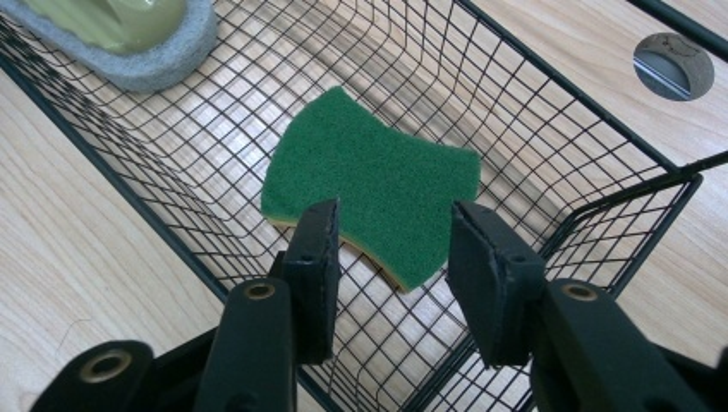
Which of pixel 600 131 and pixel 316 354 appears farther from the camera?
pixel 600 131

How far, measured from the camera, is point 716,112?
224 millimetres

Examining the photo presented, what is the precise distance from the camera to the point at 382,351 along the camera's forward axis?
18.5 centimetres

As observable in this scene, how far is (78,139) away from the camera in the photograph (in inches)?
4.90

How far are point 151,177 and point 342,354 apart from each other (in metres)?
0.14

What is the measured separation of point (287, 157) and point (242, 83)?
0.07 m

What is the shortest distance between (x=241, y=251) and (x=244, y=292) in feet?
0.44

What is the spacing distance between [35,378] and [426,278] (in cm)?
19.5

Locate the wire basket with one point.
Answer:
(601,129)

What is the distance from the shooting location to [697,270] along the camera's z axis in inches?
7.86

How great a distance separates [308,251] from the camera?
0.251 feet

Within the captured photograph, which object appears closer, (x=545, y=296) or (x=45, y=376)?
(x=545, y=296)

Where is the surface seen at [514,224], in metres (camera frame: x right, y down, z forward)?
(0.083, 0.010, 0.204)

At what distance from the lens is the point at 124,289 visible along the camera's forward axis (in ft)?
0.63

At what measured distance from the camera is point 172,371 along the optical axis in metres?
0.06

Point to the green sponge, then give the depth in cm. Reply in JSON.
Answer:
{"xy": [378, 184], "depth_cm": 17.9}

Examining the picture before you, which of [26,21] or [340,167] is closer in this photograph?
[340,167]

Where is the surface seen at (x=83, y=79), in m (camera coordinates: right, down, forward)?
(-0.168, -0.076, 0.223)

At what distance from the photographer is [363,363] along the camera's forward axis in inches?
7.29
